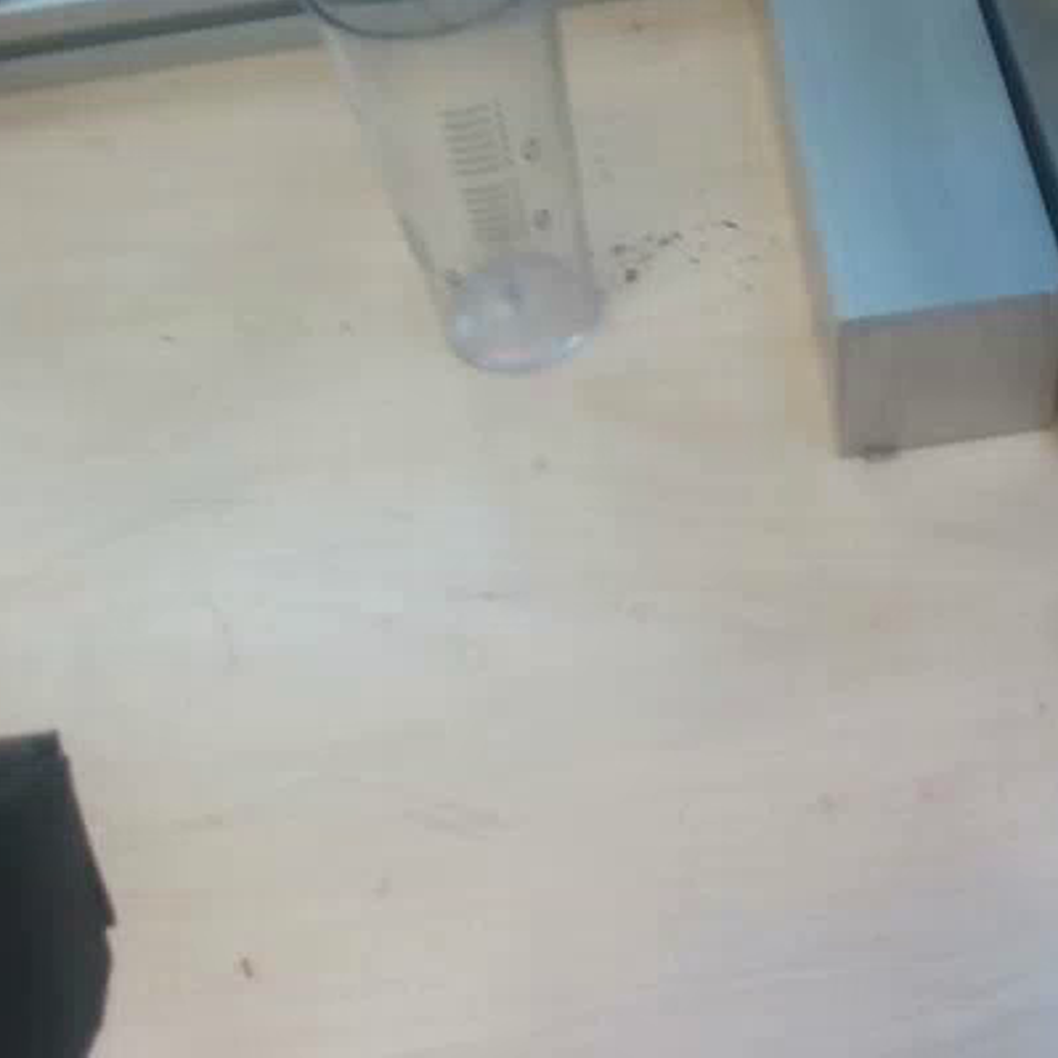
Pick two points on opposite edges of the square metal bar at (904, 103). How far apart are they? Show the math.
Physical size ≈ 5.1 cm
Endpoints: (783, 125), (1002, 86)
Apparent size = √((1002 - 783)² + (125 - 86)²) = 222 px
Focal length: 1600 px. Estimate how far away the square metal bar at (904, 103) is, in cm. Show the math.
Distance = focal length · physical size / apparent size = 1600 · 5.1 / 222 = 36.8 cm
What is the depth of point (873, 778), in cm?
33.1
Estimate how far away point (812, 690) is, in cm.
34.4
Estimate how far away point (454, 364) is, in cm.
40.8
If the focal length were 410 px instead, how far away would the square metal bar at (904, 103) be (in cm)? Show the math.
Distance = focal length · physical size / apparent size = 410 · 5.1 / 222 = 9.4 cm
